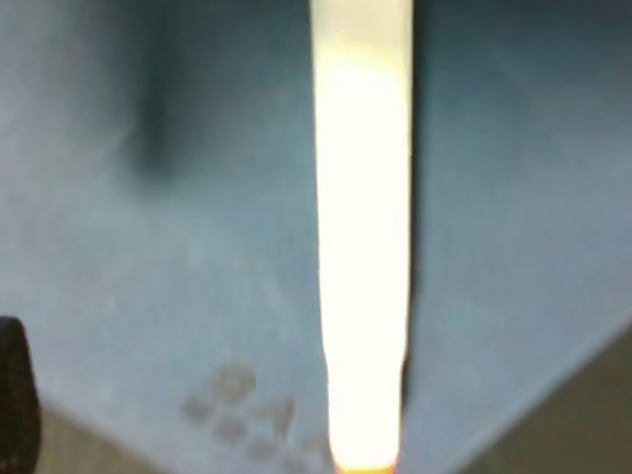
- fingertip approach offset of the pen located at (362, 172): 3 cm.
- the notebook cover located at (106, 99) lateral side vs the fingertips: Left.
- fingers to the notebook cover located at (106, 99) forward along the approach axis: 4 cm.
